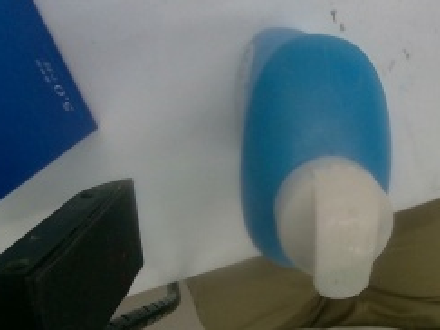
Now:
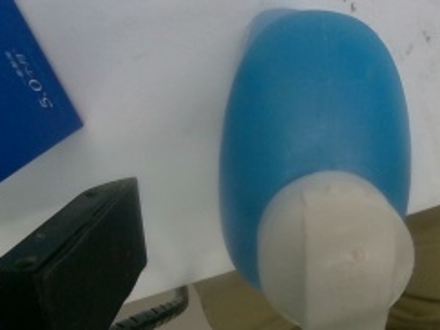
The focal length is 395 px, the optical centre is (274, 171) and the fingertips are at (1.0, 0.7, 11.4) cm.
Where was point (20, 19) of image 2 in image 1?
[44, 29]
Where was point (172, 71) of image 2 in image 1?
[183, 80]
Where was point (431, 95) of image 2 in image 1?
[411, 105]
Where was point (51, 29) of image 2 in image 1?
[72, 41]
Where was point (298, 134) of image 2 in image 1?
[306, 129]
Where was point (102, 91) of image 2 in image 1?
[117, 97]
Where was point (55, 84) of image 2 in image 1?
[74, 89]
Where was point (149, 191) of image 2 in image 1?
[159, 189]
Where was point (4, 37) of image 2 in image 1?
[33, 46]
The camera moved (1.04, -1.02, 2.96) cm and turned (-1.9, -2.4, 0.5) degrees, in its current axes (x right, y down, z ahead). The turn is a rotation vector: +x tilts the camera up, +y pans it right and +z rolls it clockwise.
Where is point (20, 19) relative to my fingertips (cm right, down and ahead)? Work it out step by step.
In image 1: (44, 29)
Lens distortion: small
Without the rotation = (44, 29) rotated by (1.9, 2.4, -0.5) degrees = (62, 19)
Shift in x = 62 - 20 = 42 px
Pixels from centre = 62 - 274 = -212 px
Depth = (focal length × move right - pixels from centre × move ahead) / shift = (395 × 1.04 - (-212) × 2.96) / 42 = (410.8 - (-627.52)) / 42 = 1038.32 / 42 = 24.7 cm
Right of the camera ≈ -16.0 cm
Down from the camera ≈ -9.7 cm
From the fingertips = (right, down, depth) - fingertips = (-16.0, -9.7, 24.7) - (1.0, 0.7, 11.4) = (-17.0, -10.4, 13.3) cm
If I closed now, would that point be between the fingertips? no
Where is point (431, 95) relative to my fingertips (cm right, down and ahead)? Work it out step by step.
In image 1: (411, 105)
Lens distortion: small
Without the rotation = (411, 105) rotated by (1.9, 2.4, -0.5) degrees = (430, 89)
Shift in y = 89 - 95 = -6 px, too small to triangulate
Depth ≈ 29.7 cm
Right of the camera = (x - centre x) × depth / focal length = (431 - 274) × 29.7 / 395 = 11.8 cm
Down from the camera = (y - centre y) × depth / focal length = (95 - 171) × 29.7 / 395 = -5.7 cm
From the fingertips = (right, down, depth) - fingertips = (11.8, -5.7, 29.7) - (1.0, 0.7, 11.4) = (10.8, -6.4, 18.3) cm
If I closed now, would that point be between the fingertips? no
